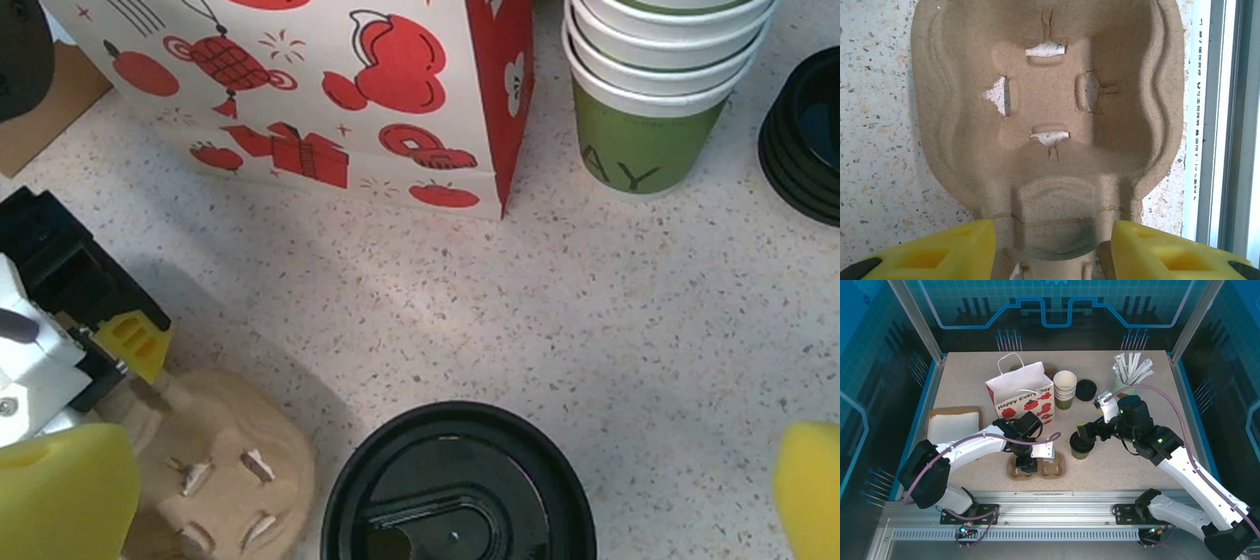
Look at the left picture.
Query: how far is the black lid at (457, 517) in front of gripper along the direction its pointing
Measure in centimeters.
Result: 7.5 cm
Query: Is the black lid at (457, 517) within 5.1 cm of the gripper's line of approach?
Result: nope
